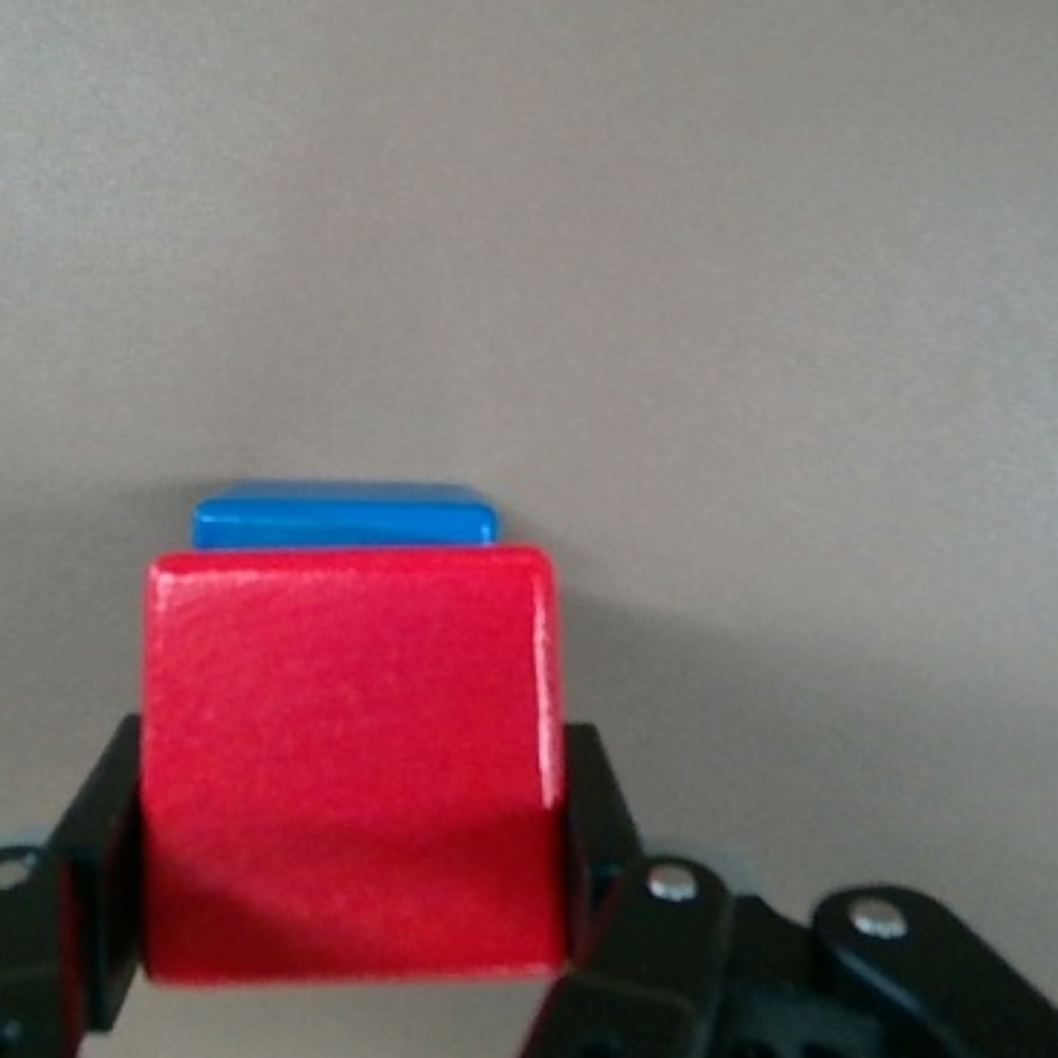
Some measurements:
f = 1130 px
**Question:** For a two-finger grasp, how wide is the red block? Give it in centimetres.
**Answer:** Around 5.2 centimetres across.

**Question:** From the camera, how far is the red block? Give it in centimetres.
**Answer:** Close to 14.2 centimetres.

